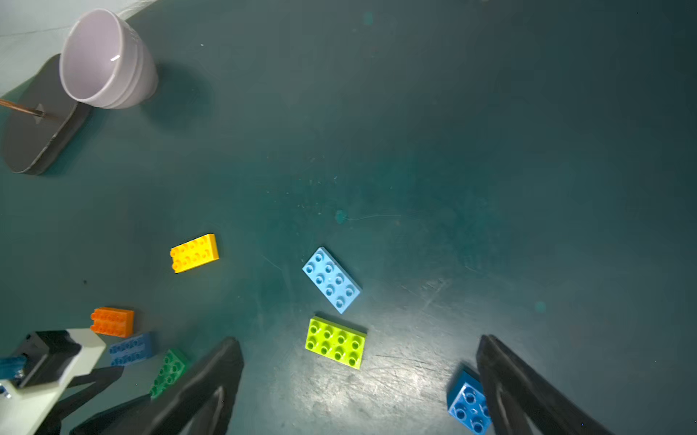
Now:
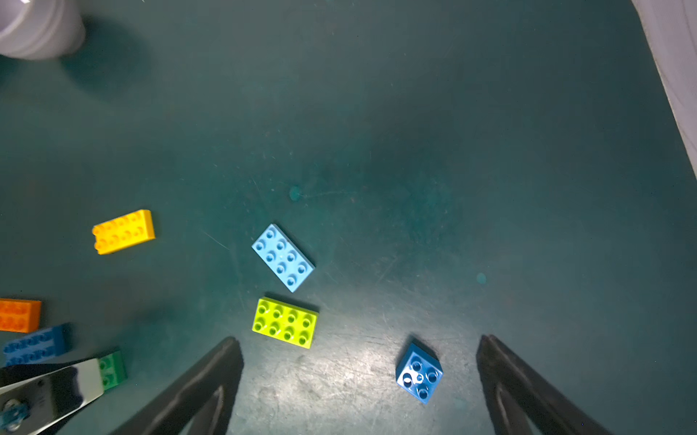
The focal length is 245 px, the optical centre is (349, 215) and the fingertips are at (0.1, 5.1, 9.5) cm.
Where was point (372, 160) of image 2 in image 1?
[416, 181]
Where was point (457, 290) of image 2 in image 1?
[512, 317]
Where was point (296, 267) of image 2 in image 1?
[344, 290]
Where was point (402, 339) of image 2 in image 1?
[453, 366]
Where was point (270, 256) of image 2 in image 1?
[319, 279]
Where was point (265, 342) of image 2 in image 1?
[317, 360]
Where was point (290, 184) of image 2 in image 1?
[335, 208]
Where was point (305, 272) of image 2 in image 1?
[353, 295]
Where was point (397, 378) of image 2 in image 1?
[449, 407]
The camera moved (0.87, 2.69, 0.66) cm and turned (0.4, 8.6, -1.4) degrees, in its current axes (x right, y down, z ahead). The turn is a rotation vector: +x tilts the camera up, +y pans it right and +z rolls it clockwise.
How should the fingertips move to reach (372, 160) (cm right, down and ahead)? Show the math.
Same point in image 1: (416, 181)
Lens distortion: small
With the camera's turn undone = (416, 181) rotated by (-0.4, -8.6, 1.4) degrees = (378, 185)
Parallax in y = 185 − 160 = 25 px
Pixels from centre = 185 − 215 = -30 px
Depth = (focal length × move down − pixels from centre × move ahead) ÷ parallax = (245 × 2.69 − (-30) × 0.66) ÷ 25 = (659.05 − (-19.8)) ÷ 25 = 678.85 ÷ 25 = 27.2 cm
Right of the camera ≈ 2.5 cm
Down from the camera ≈ -5.8 cm
Offset = (right, down, depth) − fingertips = (2.5, -5.8, 27.2) − (0.1, 5.1, 9.5) = (2.4, -10.9, 17.7) cm
Between the fingers? no
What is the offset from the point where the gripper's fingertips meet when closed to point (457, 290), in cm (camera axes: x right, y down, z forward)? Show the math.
Same point in image 1: (512, 317)
Lens distortion: small
With the camera's turn undone = (512, 317) rotated by (-0.4, -8.6, 1.4) degrees = (462, 314)
Parallax in y = 314 − 290 = 24 px
Pixels from centre = 314 − 215 = 99 px
Depth = (focal length × move down − pixels from centre × move ahead) ÷ parallax = (245 × 2.69 − 99 × 0.66) ÷ 24 = (659.05 − 65.34) ÷ 24 = 593.71 ÷ 24 = 24.7 cm
Right of the camera ≈ 11.0 cm
Down from the camera ≈ 7.1 cm
Offset = (right, down, depth) − fingertips = (11.0, 7.1, 24.7) − (0.1, 5.1, 9.5) = (10.9, 2.0, 15.2) cm
Between the fingers? no
